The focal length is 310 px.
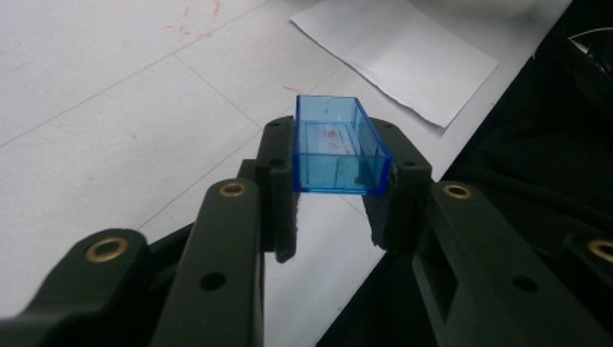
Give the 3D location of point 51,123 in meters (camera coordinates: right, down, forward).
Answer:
(-0.152, -0.030, 0.186)

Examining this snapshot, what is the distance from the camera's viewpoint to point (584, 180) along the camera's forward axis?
22.8 cm

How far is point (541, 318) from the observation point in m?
0.048

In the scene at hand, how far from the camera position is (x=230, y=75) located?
22.2 cm

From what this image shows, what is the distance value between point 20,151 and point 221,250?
18.6 centimetres

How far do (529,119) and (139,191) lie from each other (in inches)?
12.05

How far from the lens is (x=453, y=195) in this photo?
80 millimetres

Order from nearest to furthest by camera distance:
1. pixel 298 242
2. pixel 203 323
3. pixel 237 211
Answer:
pixel 203 323
pixel 237 211
pixel 298 242

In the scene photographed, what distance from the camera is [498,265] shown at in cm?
5.8

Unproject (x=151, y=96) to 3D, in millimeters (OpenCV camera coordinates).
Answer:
(-101, -50, 205)

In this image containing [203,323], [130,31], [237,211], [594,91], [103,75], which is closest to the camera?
[203,323]

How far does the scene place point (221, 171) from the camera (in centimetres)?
18.7

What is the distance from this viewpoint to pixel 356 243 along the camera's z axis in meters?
0.178

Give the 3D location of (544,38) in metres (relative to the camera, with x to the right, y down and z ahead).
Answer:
(0.232, -0.130, 0.301)

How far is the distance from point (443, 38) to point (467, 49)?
2.4 centimetres

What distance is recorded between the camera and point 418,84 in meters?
0.244

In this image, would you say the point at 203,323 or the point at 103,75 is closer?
the point at 203,323

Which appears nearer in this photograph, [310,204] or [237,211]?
[237,211]

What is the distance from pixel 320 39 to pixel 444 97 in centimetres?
10.8

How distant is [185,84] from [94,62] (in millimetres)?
63

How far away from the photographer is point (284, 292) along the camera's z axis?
0.527ft

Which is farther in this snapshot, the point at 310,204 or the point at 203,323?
the point at 310,204

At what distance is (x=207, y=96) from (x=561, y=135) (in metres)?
0.281
